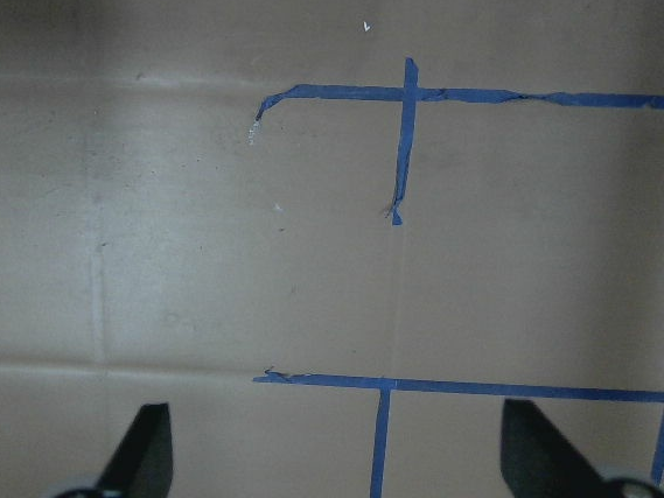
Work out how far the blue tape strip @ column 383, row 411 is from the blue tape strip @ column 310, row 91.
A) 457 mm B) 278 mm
B

